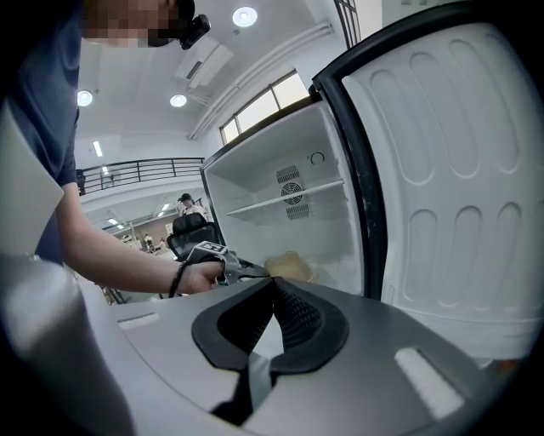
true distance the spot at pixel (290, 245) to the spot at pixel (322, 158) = 35 centimetres
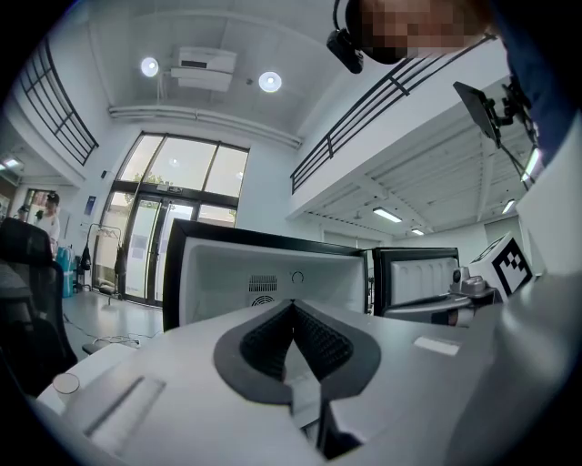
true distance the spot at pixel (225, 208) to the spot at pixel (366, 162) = 281 centimetres
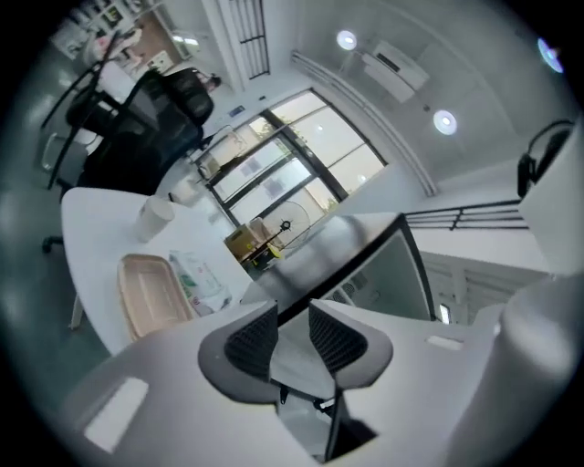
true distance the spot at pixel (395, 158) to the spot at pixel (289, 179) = 276 centimetres
